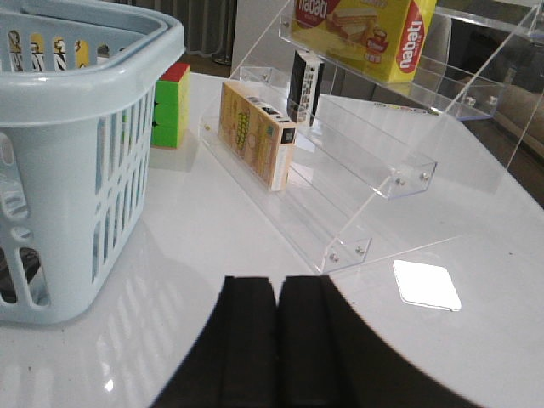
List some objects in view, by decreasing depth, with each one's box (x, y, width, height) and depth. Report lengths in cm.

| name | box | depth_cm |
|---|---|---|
| green and red box | [151, 62, 39, 86] | 53.2 |
| orange cardboard box | [219, 81, 77, 110] | 48.3 |
| orange cardboard box | [292, 0, 144, 82] | 42.9 |
| white square sticker | [394, 260, 68, 50] | 39.5 |
| light blue plastic basket | [0, 0, 184, 324] | 19.1 |

